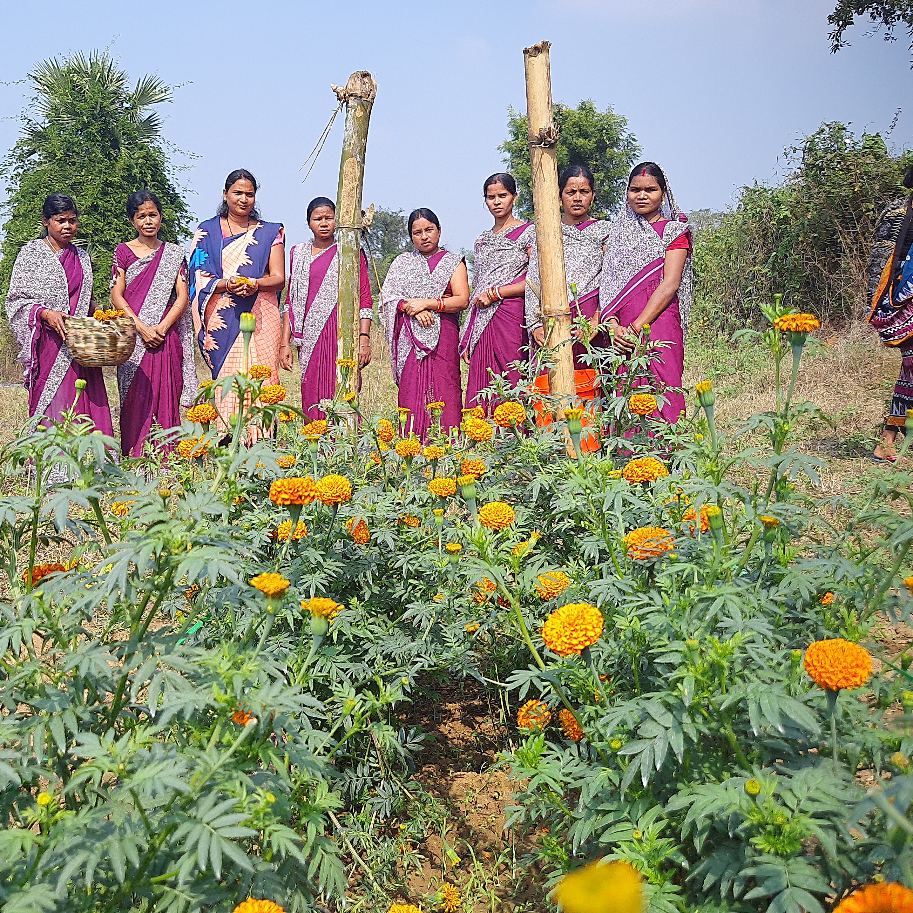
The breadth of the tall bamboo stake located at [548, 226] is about 12cm.
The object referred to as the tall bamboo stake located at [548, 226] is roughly 187cm long.
